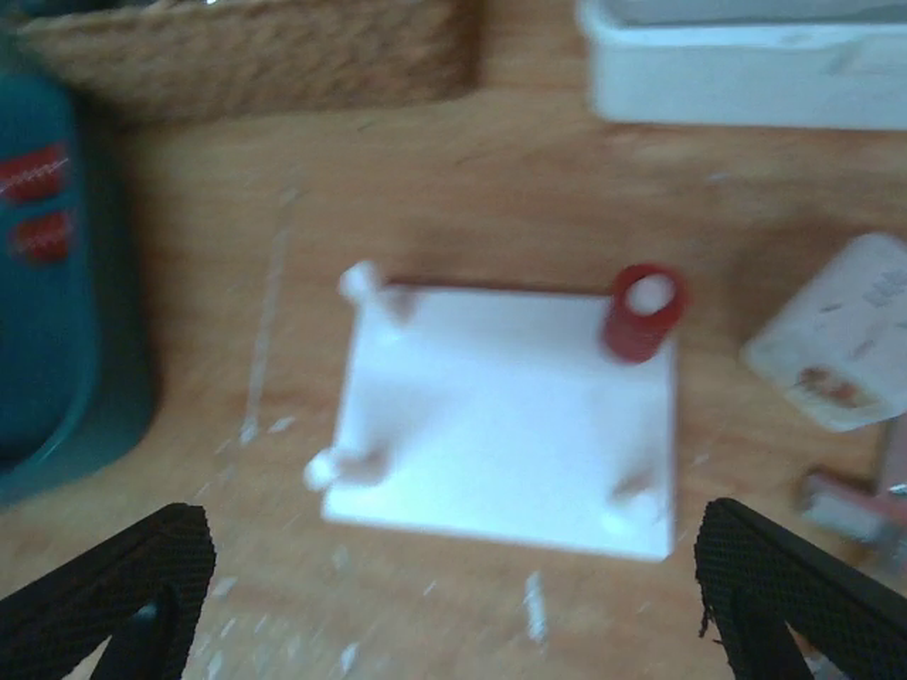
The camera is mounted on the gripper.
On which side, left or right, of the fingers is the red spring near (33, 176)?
I'm going with left.

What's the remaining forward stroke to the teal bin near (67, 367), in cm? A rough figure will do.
Around 21 cm to go.

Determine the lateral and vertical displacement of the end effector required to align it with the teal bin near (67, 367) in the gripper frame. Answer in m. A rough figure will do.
The sideways and vertical offset from the gripper's axis to the teal bin near (67, 367) is 0.24 m to the left and 0.09 m down.

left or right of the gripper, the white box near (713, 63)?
Should be right.

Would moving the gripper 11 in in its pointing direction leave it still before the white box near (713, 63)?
No

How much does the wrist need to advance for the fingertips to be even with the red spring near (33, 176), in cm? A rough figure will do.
It's 28 cm.

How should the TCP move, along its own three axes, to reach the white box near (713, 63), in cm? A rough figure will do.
The fingertips will meet the white box near (713, 63) after a gripper-frame move of 12 cm to the right, 7 cm up and 23 cm forward.

